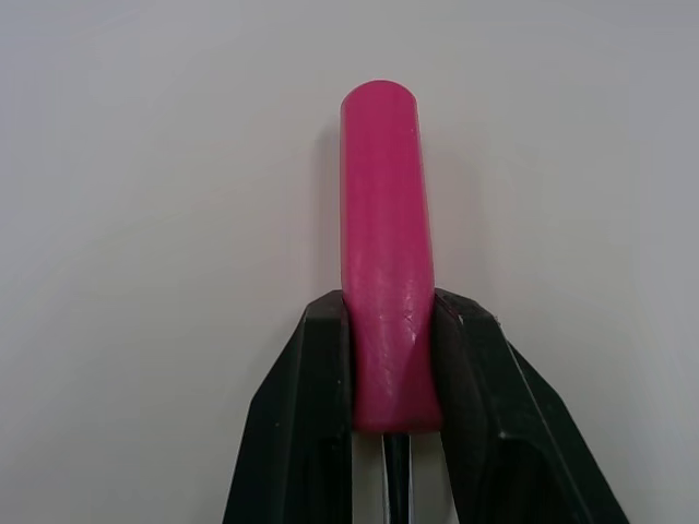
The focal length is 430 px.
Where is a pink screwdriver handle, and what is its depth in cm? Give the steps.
Position in the image: (387, 250)
Edges: (342, 259), (430, 254)
Apparent size = sqrt((430 - 342)**2 + (259 - 254)**2) = 88 px
True size ~ 1.9 cm
Distance from the camera = focal length * true size / apparent size = 430 * 1.9 / 88 = 9.3 cm
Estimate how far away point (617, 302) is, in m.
0.107
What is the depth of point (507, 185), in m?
0.121
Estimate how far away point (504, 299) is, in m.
0.105
